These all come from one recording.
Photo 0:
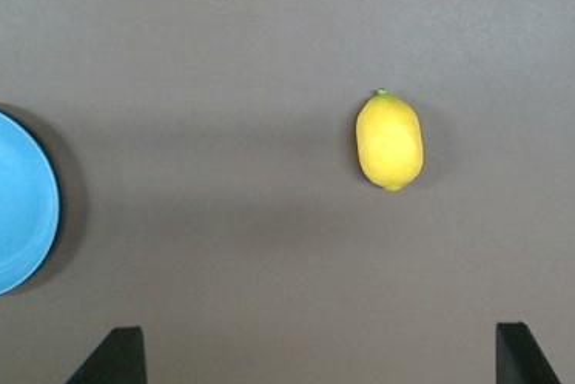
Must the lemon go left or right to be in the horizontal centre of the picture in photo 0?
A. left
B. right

A. left

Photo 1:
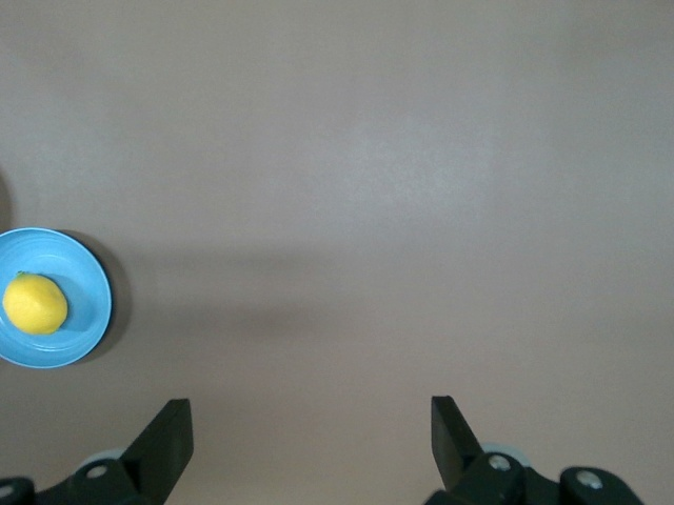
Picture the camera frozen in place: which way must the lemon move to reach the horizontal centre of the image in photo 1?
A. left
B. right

B. right

